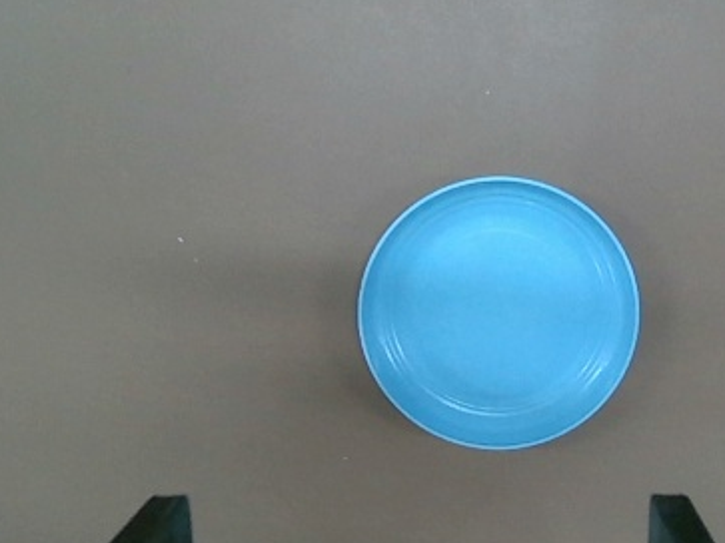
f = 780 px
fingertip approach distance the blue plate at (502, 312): 16in.
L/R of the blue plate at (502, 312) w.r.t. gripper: Right.
